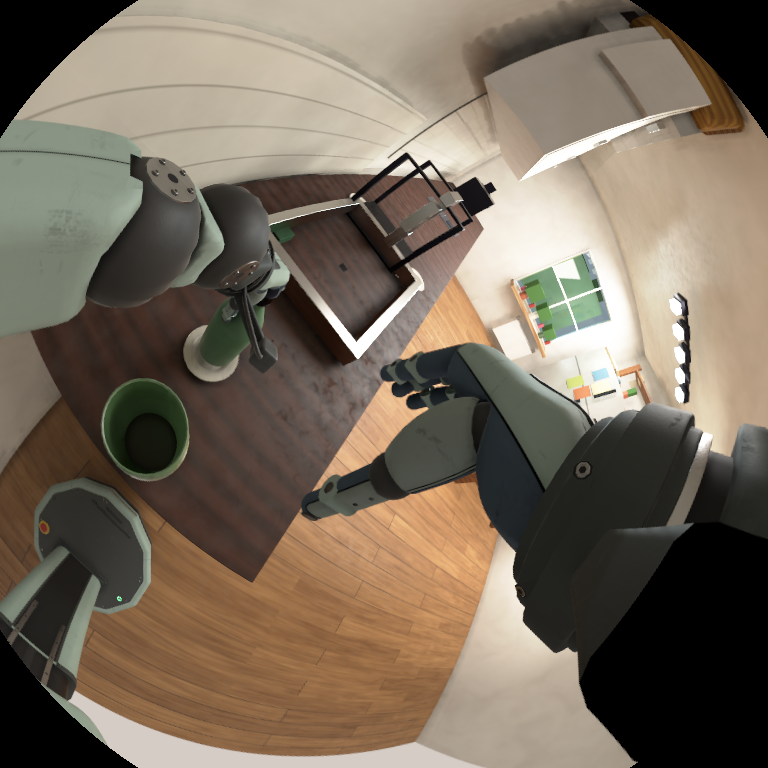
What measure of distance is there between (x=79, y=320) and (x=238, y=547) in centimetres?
48.4

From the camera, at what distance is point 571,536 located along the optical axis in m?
0.033

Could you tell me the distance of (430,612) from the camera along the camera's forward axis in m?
1.802

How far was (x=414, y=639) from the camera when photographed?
5.190 feet

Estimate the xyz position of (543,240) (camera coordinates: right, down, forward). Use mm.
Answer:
(2310, -2078, 3137)

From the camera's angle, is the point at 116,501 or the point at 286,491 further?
the point at 116,501

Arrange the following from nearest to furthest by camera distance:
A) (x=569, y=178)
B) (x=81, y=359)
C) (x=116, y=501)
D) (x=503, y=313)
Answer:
(x=81, y=359) → (x=116, y=501) → (x=569, y=178) → (x=503, y=313)

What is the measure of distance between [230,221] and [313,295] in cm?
47.4

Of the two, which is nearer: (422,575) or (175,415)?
(175,415)

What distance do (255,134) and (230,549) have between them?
2.807ft

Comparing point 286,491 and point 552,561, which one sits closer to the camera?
point 552,561

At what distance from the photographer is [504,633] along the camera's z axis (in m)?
1.854

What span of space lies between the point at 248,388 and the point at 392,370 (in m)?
0.405

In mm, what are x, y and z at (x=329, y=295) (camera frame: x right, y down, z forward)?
(-145, -236, 696)

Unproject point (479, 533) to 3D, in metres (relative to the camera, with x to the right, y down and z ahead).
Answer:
(1.081, 1.692, 2.666)

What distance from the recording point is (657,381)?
2.750 meters

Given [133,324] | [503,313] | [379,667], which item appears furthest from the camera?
[503,313]

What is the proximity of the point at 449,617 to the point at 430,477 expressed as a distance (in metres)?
2.989

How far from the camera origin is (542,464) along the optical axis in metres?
0.053

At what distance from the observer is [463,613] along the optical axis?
2110mm

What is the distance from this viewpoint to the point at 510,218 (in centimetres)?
315.8

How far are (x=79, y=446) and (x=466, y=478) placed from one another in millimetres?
2815

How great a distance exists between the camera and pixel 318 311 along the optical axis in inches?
22.70
